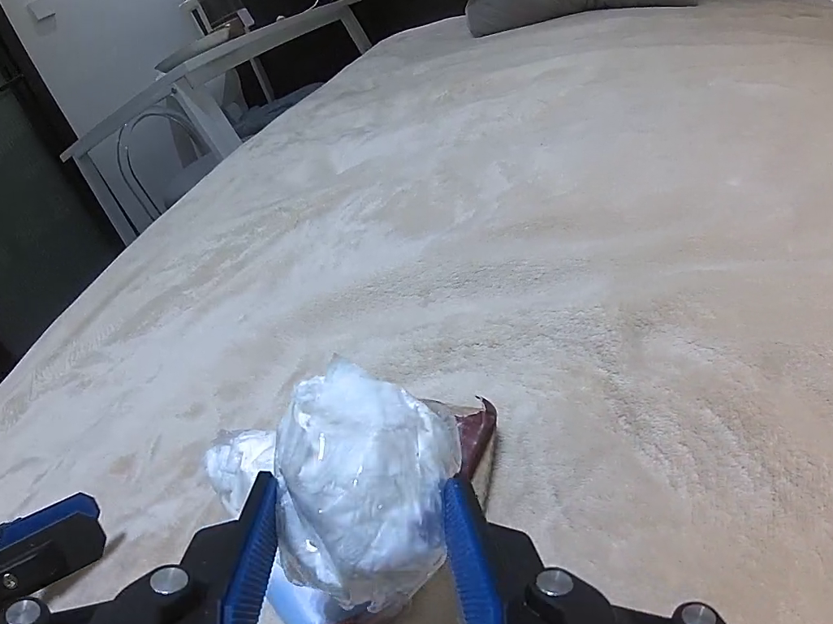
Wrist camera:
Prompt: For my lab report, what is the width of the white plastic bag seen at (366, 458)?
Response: 0.038 m

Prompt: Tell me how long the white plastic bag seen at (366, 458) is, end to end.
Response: 0.054 m

